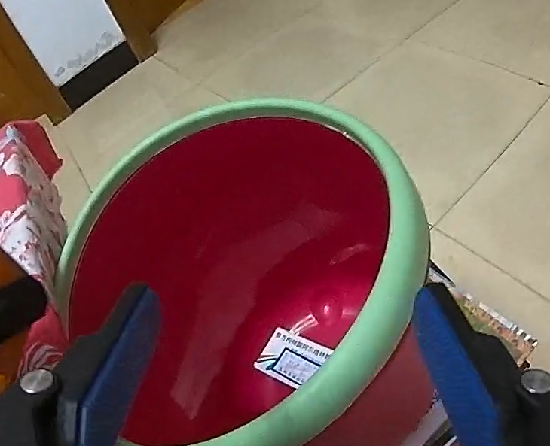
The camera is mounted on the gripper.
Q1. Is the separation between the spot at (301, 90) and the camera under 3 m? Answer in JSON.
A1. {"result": true}

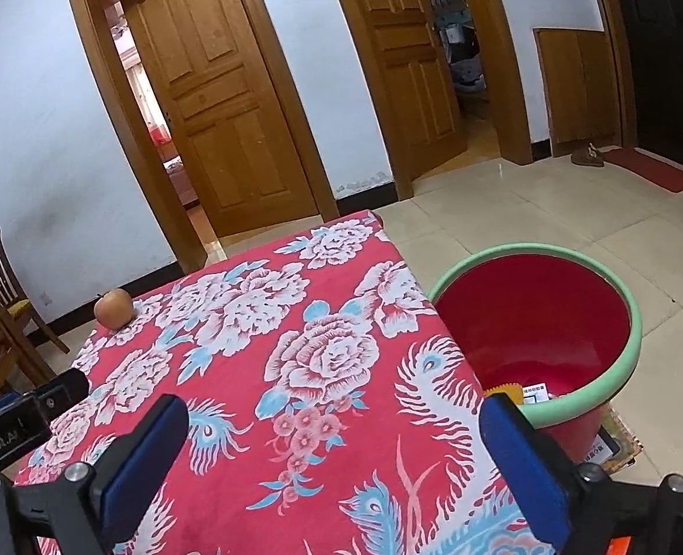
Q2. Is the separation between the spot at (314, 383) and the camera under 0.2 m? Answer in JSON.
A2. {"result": false}

